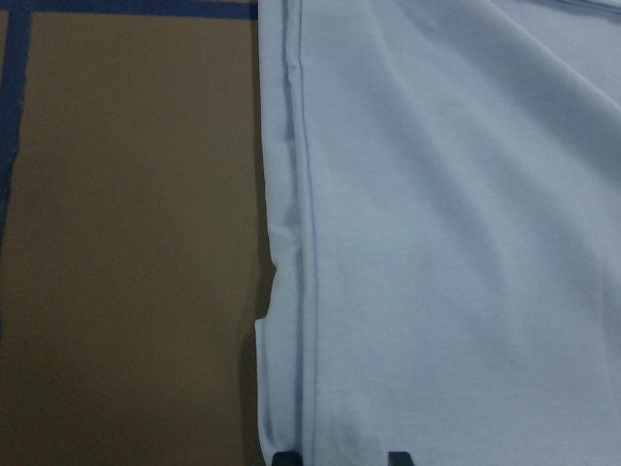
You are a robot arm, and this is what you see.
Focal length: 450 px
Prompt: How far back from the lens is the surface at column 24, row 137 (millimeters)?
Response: 186 mm.

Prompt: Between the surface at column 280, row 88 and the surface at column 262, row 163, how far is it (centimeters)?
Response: 3.8 cm.

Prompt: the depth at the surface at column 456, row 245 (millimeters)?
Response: 199 mm.

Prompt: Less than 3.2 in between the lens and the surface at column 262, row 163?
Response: No.

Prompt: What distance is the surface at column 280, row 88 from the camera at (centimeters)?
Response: 20.9 cm.

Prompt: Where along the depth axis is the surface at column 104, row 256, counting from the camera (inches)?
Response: 7.0 in.

